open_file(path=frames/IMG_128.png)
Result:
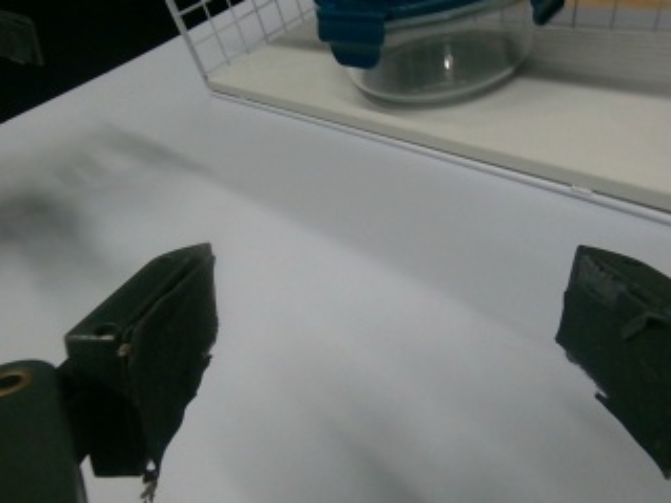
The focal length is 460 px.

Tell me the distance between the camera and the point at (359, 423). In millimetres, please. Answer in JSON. {"result_mm": 169}
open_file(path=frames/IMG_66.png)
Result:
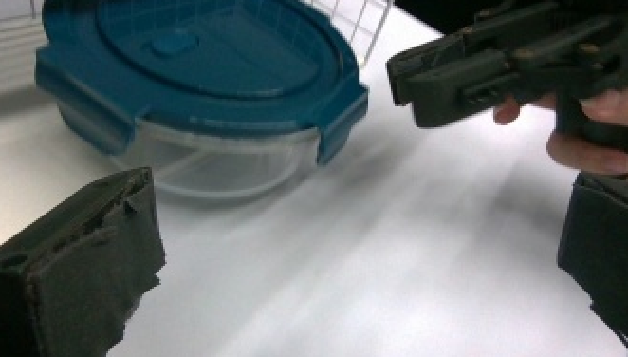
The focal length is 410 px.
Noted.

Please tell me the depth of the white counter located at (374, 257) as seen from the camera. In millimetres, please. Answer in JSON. {"result_mm": 239}
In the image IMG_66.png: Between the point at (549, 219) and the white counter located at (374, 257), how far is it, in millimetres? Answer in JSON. {"result_mm": 167}
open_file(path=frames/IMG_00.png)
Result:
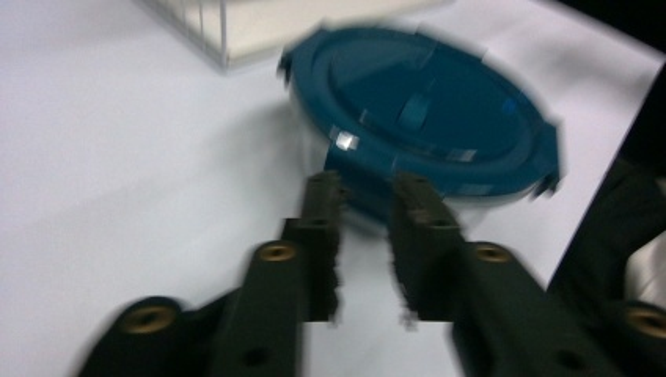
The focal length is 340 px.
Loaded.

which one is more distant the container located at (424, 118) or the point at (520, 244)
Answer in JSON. {"result": "point at (520, 244)"}
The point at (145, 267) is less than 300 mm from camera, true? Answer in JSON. {"result": true}
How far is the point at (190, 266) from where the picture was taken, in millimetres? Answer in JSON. {"result_mm": 154}
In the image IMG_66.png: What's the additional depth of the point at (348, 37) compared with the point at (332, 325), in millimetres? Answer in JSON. {"result_mm": 218}
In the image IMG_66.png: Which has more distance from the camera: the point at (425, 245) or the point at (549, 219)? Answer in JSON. {"result": "point at (549, 219)"}
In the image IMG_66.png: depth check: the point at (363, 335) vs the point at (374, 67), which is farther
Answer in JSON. {"result": "point at (374, 67)"}
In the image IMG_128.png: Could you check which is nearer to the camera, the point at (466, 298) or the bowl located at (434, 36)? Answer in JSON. {"result": "point at (466, 298)"}
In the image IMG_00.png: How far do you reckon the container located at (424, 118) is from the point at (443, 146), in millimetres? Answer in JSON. {"result_mm": 17}
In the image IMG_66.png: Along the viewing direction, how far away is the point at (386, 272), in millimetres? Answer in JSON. {"result_mm": 234}
